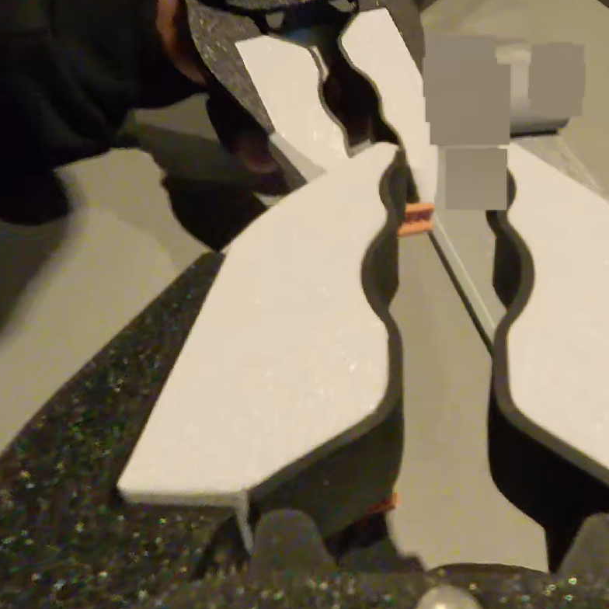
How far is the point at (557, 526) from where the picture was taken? 2.9 inches
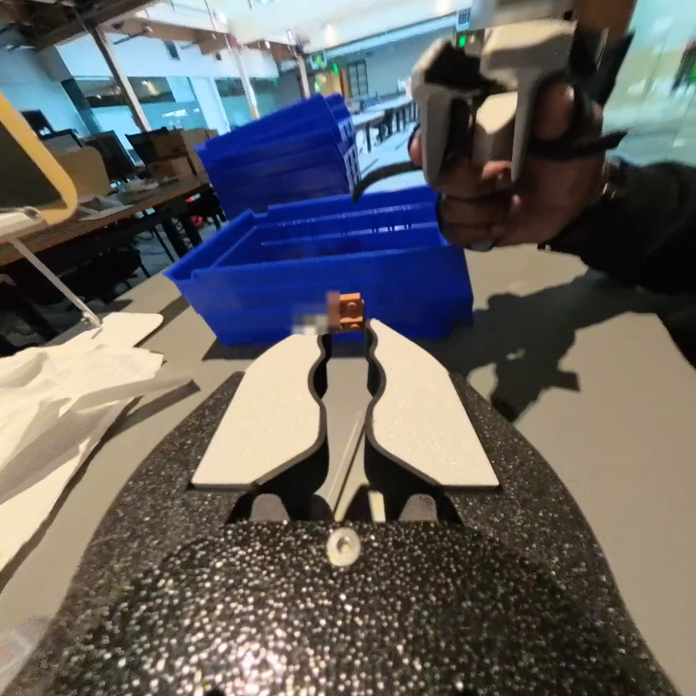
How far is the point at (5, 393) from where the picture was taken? 9.8 inches
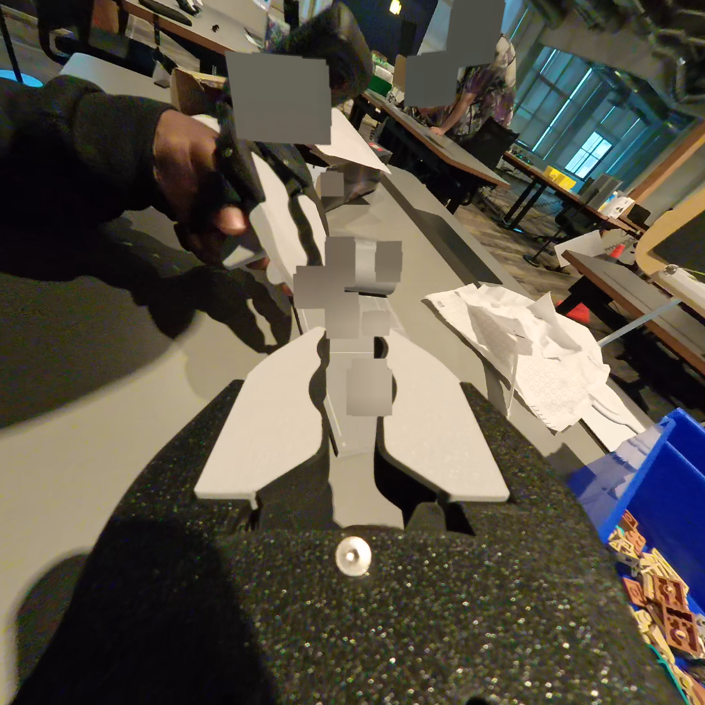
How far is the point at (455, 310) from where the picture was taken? 16.1 inches
